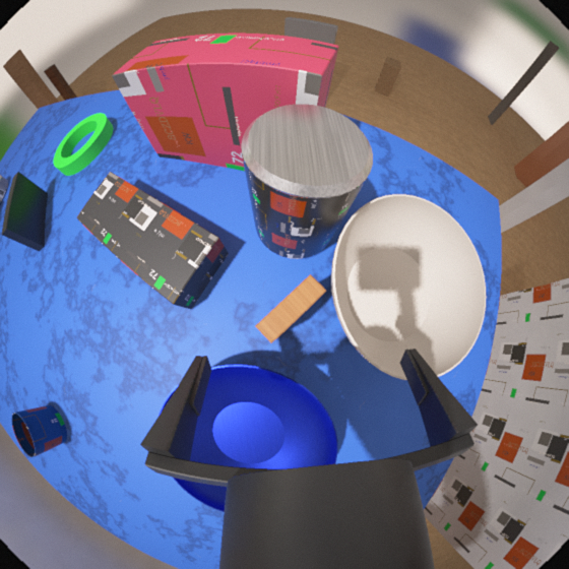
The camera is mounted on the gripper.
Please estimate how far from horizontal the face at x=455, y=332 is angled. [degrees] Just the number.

68

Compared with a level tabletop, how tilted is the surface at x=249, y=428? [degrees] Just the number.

0

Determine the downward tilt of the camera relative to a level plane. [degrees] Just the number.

79

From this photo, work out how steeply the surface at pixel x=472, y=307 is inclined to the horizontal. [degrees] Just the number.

75

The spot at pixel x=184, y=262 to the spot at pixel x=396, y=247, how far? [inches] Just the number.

7.4

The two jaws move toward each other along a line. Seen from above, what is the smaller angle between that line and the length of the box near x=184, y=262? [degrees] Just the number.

33

